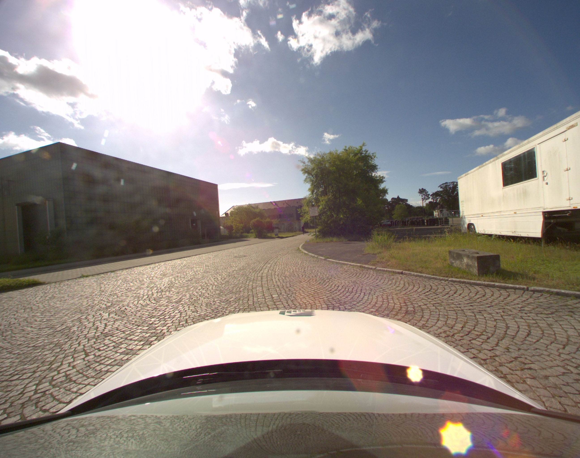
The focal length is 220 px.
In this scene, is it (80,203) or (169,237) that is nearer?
(80,203)

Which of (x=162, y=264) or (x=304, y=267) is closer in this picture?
(x=304, y=267)

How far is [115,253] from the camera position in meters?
17.2

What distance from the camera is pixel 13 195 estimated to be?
22.1 meters

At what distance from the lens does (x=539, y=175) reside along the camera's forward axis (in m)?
6.91

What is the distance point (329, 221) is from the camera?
2089 centimetres

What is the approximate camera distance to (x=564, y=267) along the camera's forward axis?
4.74 metres

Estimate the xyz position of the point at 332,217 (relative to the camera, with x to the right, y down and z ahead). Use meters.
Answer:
(3.40, -0.90, 19.11)

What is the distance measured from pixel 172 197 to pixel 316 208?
23.6 metres

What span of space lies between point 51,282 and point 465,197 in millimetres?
19439

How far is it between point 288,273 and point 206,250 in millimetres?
12798

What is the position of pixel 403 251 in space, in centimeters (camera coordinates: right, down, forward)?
(431, 93, 852)

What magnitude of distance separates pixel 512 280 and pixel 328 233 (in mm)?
15976

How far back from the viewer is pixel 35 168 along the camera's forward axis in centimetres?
2102

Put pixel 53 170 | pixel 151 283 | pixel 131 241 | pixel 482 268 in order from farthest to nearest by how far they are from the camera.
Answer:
pixel 131 241 > pixel 53 170 > pixel 151 283 > pixel 482 268

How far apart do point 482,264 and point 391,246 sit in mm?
5164

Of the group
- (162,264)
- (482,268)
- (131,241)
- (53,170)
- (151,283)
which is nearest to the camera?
(482,268)

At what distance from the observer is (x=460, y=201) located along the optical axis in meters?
12.9

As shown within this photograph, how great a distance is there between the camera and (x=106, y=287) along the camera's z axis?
673 centimetres

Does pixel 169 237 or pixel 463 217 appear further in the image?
pixel 169 237

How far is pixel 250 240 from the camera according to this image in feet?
94.0

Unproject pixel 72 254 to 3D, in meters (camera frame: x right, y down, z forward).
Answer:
(-15.90, 1.89, 15.60)

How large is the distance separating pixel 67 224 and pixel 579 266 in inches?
1222
